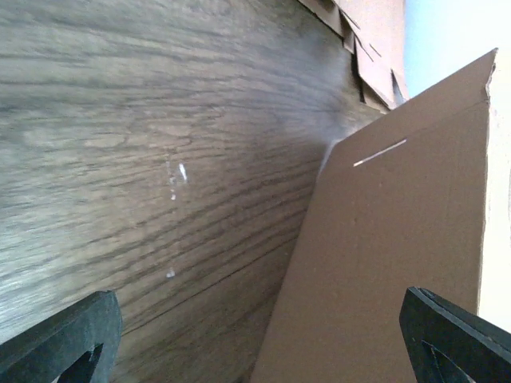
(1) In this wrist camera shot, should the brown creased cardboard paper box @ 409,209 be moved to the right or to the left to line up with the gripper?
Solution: left
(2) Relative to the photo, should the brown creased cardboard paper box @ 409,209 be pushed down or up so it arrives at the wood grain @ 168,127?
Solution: up
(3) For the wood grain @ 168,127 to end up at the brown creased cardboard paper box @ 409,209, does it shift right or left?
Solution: right
